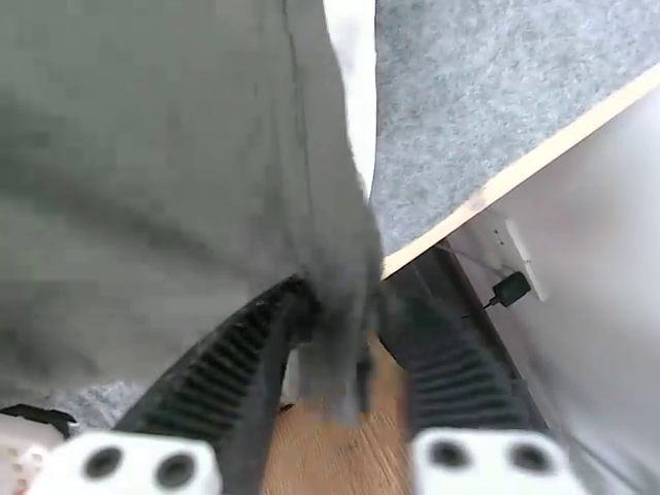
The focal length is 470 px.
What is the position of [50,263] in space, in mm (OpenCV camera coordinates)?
(-113, 10, 193)

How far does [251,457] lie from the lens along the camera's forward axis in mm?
95

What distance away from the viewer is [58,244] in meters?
0.192

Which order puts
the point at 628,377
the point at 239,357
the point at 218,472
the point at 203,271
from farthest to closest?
1. the point at 628,377
2. the point at 203,271
3. the point at 239,357
4. the point at 218,472

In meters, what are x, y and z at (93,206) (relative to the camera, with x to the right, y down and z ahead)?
(-0.093, -0.013, 0.190)

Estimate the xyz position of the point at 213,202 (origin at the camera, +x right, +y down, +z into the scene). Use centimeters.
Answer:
(-4.7, -1.6, 19.8)

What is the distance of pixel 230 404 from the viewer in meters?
0.092

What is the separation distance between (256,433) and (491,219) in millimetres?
740

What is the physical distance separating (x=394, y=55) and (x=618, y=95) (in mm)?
151

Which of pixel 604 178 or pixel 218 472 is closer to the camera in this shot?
pixel 218 472

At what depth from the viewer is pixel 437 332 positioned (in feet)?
0.356

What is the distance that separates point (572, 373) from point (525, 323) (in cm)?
11.7

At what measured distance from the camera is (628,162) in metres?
0.476

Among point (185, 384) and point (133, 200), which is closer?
point (185, 384)

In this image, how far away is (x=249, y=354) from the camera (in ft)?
0.346

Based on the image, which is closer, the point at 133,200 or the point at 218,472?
the point at 218,472

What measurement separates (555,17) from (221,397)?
251 mm

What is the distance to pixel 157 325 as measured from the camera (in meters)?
0.212

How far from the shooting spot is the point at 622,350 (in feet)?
2.232

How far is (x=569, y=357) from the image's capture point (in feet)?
2.729

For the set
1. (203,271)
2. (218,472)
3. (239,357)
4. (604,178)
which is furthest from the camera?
(604,178)

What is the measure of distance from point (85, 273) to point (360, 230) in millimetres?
118

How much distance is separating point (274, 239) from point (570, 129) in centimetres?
18.9
